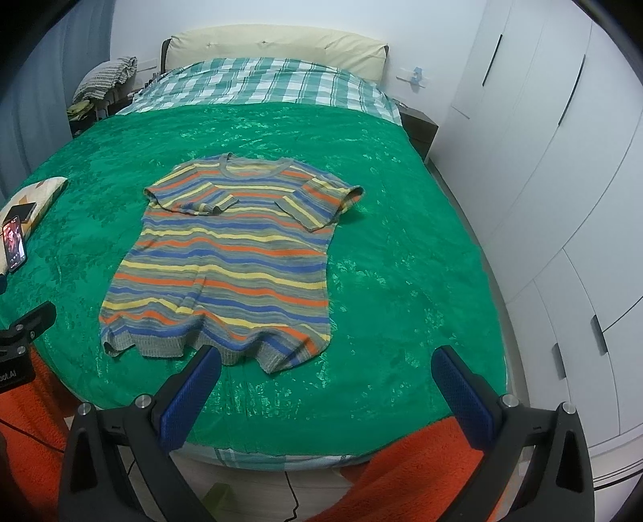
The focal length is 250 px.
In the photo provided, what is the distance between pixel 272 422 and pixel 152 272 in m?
0.283

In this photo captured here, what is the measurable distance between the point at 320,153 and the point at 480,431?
69.1cm

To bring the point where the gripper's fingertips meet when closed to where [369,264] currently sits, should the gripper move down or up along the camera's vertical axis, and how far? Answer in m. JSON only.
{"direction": "up", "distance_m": 0.058}

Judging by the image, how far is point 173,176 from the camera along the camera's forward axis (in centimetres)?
44.0

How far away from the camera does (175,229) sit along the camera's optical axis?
382 mm

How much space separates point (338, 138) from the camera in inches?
28.20

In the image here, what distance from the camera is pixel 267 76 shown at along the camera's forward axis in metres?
1.058

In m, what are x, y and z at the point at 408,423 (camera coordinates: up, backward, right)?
(-0.201, -0.287, 0.114)

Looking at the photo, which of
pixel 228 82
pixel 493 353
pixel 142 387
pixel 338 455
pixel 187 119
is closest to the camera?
pixel 142 387

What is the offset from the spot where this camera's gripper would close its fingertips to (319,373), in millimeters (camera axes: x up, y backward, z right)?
(-85, -168, -9)

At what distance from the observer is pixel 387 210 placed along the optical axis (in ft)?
1.679

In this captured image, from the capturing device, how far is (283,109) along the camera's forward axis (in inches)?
34.09

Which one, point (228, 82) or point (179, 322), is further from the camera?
point (228, 82)

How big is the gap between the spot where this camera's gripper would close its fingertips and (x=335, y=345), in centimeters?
20.2

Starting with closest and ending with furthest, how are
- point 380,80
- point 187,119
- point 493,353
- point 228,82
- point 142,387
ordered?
point 142,387 < point 493,353 < point 187,119 < point 228,82 < point 380,80

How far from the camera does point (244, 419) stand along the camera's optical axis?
25.3 cm

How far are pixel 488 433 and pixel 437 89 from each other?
2185mm

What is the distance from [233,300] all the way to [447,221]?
1.620ft

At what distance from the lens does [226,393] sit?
260 millimetres

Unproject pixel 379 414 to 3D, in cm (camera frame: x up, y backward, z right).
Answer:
(-18.0, -28.6, 7.1)

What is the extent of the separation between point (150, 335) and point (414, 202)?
0.587m

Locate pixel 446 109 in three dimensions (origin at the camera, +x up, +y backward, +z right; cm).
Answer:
(136.6, -150.3, 98.4)

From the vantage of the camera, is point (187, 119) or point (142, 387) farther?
point (187, 119)

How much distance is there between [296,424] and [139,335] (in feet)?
0.764

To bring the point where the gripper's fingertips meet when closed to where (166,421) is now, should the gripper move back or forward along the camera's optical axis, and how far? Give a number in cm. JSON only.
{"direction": "back", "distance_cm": 7.1}

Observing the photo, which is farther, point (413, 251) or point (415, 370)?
point (413, 251)

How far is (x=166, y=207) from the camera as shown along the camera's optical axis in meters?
0.402
